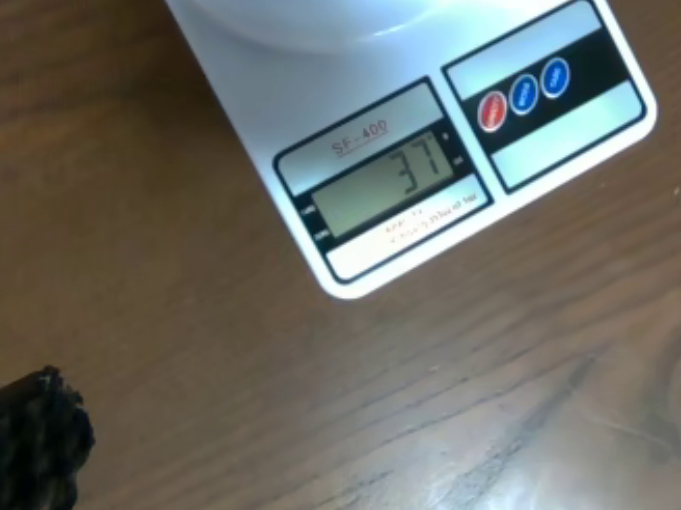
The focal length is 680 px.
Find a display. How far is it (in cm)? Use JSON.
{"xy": [407, 171], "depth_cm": 25.7}
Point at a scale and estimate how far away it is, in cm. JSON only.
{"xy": [426, 77], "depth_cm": 25.9}
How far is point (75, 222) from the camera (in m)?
0.262
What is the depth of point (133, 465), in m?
0.254
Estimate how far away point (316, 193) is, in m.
0.252
